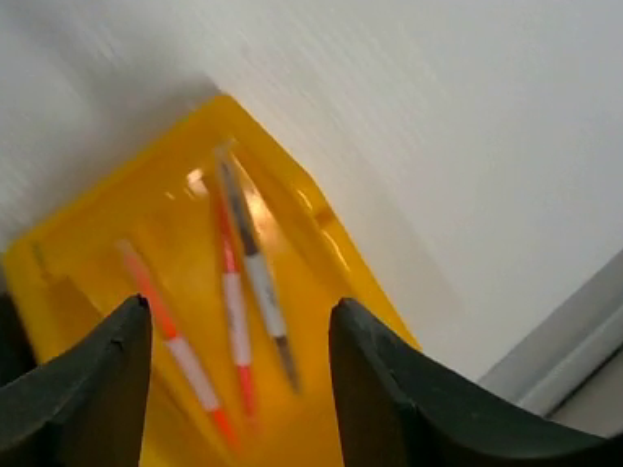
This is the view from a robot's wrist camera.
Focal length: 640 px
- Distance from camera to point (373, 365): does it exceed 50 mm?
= yes
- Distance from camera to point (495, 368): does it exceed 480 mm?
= no
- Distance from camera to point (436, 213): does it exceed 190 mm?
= yes
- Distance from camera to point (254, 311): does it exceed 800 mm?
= no
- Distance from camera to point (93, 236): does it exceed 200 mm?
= yes
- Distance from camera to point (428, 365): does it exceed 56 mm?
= yes
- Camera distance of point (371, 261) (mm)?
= 340
